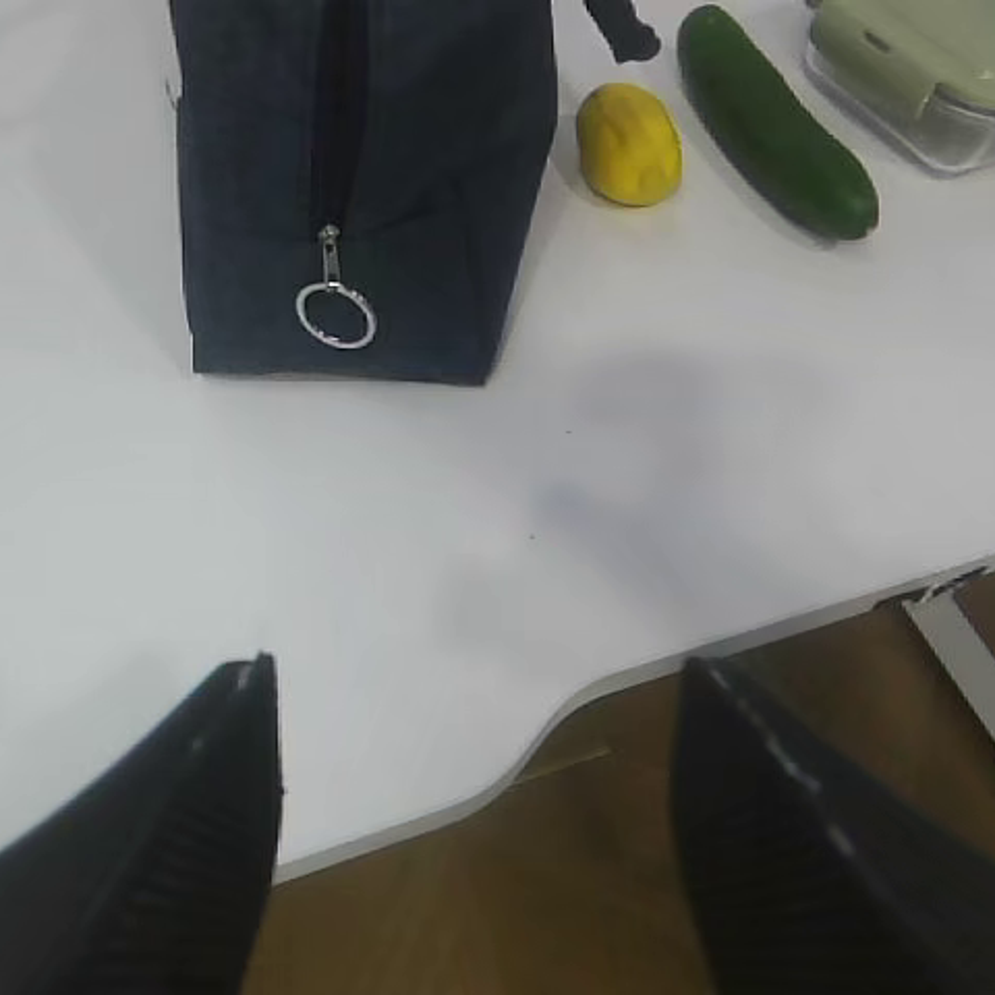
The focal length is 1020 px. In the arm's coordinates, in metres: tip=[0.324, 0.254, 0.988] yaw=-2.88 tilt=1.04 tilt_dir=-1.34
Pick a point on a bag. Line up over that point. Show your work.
Bag: pixel (355, 166)
Going straight down, the gripper lands: below the picture
Offset right in the picture ≈ -0.034 m
Offset up in the picture ≈ 0.256 m
Picture right, in the arm's axes = (cos(yaw), sin(yaw)) = (cos(-2.88), sin(-2.88)) = (-0.966, -0.259)
Picture up, in the arm's axes = (-sin(yaw), cos(yaw)) = (0.259, -0.966)
Move = offset right × picture right + offset up × picture up = -0.034 × (-0.966, -0.259) + 0.256 × (0.259, -0.966) = (0.099, -0.238) m
New position = tip + move = (0.324, 0.254) + (0.099, -0.238) = (0.423, 0.016) m
Distance to move = √(0.099² + (-0.238)²) = 0.258 m
Lined up before moving (within 0.02 m)? 0.258 ≥ 0.02, so no
